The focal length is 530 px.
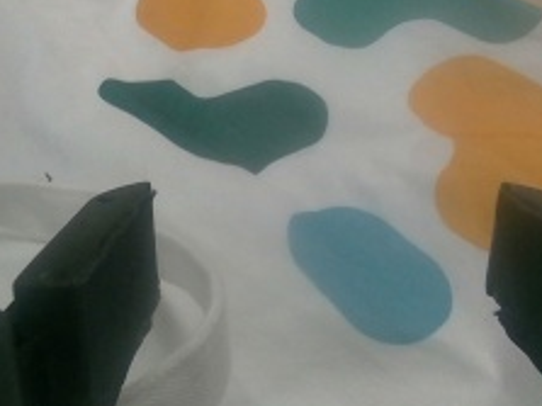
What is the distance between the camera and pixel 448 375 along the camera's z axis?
181 millimetres

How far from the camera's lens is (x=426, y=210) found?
23.1 cm

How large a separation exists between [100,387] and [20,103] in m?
0.227

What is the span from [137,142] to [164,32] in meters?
0.116

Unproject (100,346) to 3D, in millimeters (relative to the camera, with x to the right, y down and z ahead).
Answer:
(-23, 20, 73)

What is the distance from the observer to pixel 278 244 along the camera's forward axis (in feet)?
0.668

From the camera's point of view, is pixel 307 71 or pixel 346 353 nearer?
pixel 346 353

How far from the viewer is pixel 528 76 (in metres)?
0.263

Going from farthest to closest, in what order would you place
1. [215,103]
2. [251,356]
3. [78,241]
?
1. [215,103]
2. [251,356]
3. [78,241]

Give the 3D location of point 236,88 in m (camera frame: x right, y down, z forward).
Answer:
(-0.018, -0.062, 0.283)

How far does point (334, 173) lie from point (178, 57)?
4.94 inches

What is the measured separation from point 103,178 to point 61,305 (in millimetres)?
167

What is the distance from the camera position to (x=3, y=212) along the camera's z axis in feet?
0.656

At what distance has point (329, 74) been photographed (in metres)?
0.289

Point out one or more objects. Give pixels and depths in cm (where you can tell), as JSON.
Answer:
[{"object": "handle strap", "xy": [205, 312]}, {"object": "bag", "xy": [64, 44], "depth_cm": 30.6}]

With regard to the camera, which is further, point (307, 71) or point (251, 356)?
point (307, 71)

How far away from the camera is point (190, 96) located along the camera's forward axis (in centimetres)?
28.4

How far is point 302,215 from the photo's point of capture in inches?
8.66
